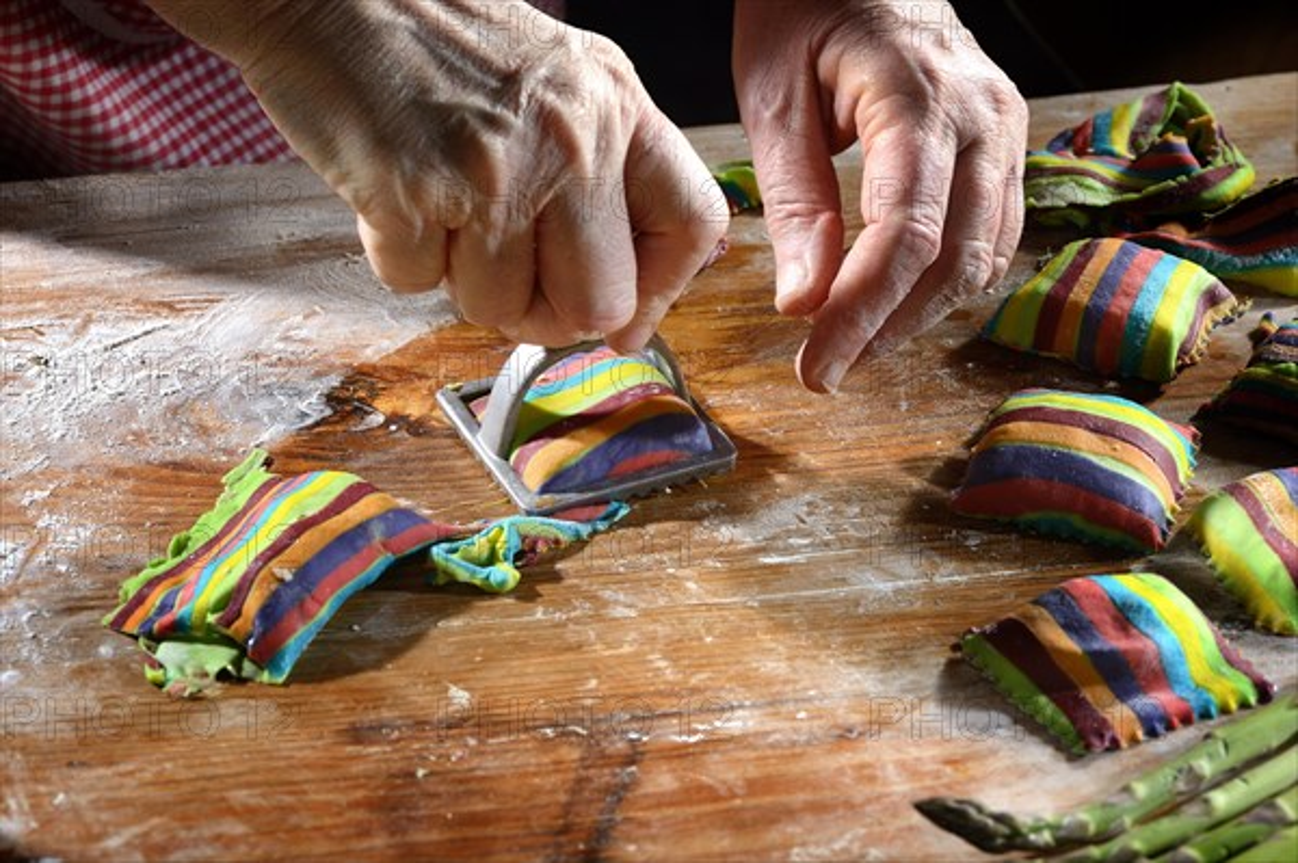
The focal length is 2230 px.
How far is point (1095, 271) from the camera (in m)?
0.572
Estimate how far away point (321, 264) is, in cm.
61.0
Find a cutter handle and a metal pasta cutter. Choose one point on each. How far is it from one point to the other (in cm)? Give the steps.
Cutter handle: at (537, 366), depth ≈ 52.4 cm
Metal pasta cutter: at (507, 418), depth ≈ 53.5 cm
Offset in the image plane ≈ 1.4 cm
Depth offset = 53.5 - 52.4 = 1.1 cm
Distance = √(offset in the image plane² + depth offset²) = √(1.4² + 1.1²) = 1.8 cm
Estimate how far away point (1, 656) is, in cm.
48.7
